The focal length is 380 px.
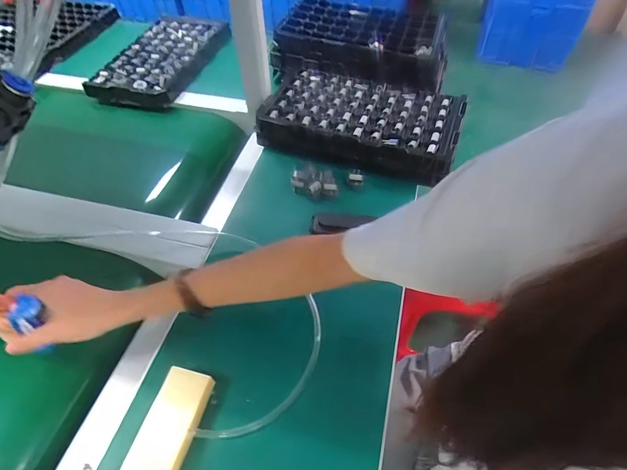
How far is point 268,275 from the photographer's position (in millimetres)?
420

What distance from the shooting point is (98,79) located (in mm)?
867

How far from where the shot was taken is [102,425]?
1.500 ft

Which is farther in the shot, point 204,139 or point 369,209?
point 204,139

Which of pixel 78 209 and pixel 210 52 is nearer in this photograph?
pixel 78 209

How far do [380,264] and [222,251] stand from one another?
309mm

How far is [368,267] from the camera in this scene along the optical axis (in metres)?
0.362

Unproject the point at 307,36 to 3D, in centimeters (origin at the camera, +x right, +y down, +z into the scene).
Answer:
(-1.3, -43.9, 83.3)

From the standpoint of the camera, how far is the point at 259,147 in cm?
73.6

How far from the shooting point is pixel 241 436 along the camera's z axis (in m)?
0.429

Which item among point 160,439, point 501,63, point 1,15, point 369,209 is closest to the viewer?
point 160,439

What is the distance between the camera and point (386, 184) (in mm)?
661

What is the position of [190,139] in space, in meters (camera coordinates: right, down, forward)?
(-0.292, -0.225, 0.893)

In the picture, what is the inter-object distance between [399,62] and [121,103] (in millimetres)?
615

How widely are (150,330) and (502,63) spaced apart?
2683 mm

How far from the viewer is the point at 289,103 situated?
2.427 ft

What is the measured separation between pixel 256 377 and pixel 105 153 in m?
0.762

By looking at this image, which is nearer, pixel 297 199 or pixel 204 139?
pixel 297 199

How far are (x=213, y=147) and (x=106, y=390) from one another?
584 mm

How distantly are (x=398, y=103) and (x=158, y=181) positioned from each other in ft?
2.137

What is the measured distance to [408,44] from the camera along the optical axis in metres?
0.826

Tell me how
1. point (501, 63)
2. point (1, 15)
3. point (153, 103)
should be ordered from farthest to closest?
point (501, 63), point (1, 15), point (153, 103)

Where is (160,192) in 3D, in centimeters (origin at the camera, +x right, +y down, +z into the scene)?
(-42.0, -11.6, 103.7)
